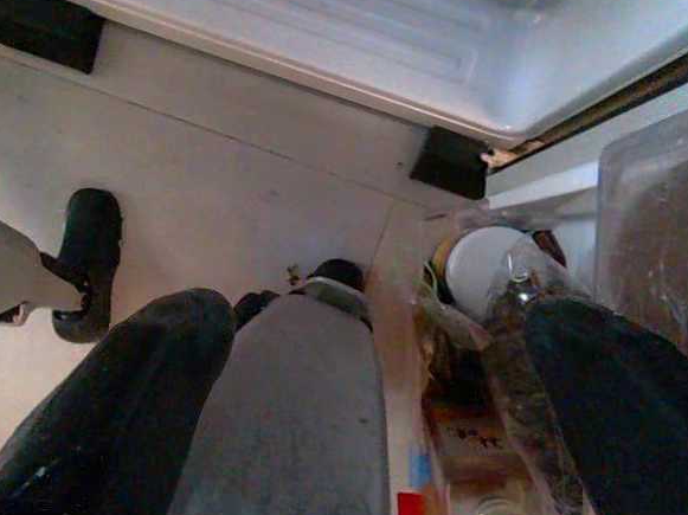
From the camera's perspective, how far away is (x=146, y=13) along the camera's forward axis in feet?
1.808

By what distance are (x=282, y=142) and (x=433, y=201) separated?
0.654 ft

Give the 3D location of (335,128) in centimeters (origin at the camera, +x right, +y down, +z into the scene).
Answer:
(-1.0, -15.5, 57.9)

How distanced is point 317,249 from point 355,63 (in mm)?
225

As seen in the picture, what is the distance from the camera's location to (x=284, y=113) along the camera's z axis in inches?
22.72

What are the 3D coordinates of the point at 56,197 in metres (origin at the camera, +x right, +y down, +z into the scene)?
(-0.363, -0.076, 0.600)

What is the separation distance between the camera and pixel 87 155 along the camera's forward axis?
595 mm

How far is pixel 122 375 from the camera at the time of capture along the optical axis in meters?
0.066

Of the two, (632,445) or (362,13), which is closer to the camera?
(632,445)

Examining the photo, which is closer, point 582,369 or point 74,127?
point 582,369

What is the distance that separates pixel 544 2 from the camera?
451 millimetres

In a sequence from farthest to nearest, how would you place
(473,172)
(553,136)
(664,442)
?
(473,172)
(553,136)
(664,442)

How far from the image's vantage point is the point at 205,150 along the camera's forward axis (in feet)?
1.945

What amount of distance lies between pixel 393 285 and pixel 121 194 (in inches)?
14.31

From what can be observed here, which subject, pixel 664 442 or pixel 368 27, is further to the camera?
pixel 368 27

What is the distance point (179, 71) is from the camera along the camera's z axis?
1.878 ft

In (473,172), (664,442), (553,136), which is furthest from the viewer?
(473,172)

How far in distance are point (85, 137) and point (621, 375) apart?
65.4cm

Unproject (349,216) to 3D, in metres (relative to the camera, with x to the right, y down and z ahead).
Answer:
(0.007, -0.052, 0.604)

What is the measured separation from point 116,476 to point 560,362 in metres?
0.072

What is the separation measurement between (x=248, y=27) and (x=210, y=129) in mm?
126

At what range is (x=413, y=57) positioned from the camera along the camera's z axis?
0.510 m

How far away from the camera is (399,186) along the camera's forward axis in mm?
593
